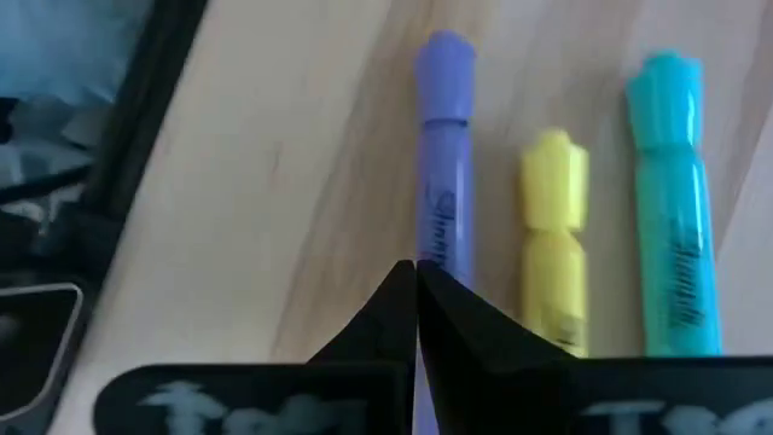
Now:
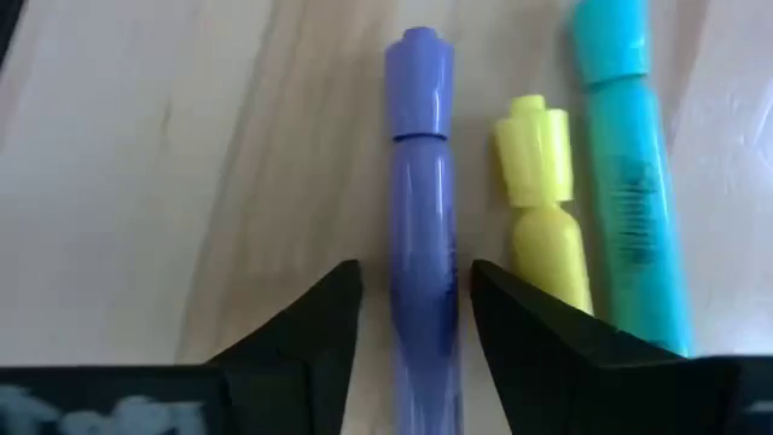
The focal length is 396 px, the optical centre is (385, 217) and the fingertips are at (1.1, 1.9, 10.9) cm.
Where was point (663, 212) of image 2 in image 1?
[711, 279]
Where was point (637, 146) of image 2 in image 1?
[683, 213]
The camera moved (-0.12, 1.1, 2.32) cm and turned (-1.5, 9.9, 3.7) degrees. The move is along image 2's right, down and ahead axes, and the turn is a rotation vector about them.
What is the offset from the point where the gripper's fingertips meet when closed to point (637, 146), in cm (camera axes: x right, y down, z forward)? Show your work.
In image 1: (683, 213)
Lens distortion: small
Without the rotation = (683, 213) rotated by (1.5, -9.9, -3.7) degrees = (587, 188)
Parallax in x = 587 - 637 = -50 px
Pixels from centre = 587 - 385 = 202 px
Depth = (focal length * move right - pixels from centre * move ahead) / parallax = (396 * (-0.12) - 202 * 2.32) / (-50) = (-47.52 - 468.64) / (-50) = -516.16 / (-50) = 10.3 cm
Right of the camera = (x - centre x) * depth / focal length = (637 - 385) * 10.3 / 396 = 6.6 cm
Down from the camera = (y - centre y) * depth / focal length = (146 - 217) * 10.3 / 396 = -1.8 cm
Offset = (right, down, depth) - fingertips = (6.6, -1.8, 10.3) - (1.1, 1.9, 10.9) = (5.5, -3.7, -0.6) cm
Between the fingers? no
